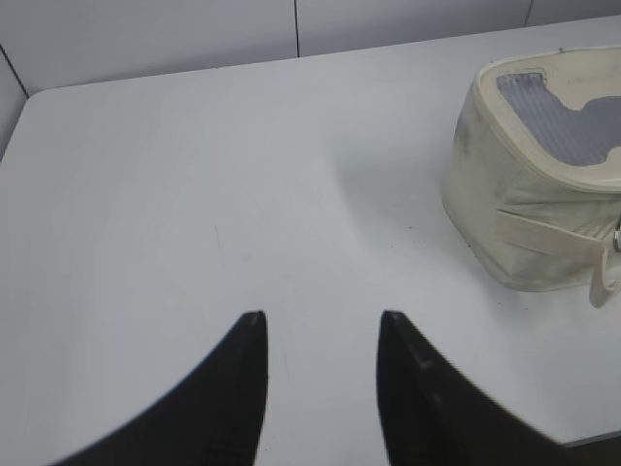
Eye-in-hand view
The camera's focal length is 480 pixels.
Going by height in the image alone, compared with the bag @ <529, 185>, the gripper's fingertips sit lower.
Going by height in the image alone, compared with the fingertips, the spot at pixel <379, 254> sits higher.
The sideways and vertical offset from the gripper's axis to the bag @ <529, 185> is 15.4 cm right and 2.8 cm down.
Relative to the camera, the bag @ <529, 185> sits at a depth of 34.7 cm.
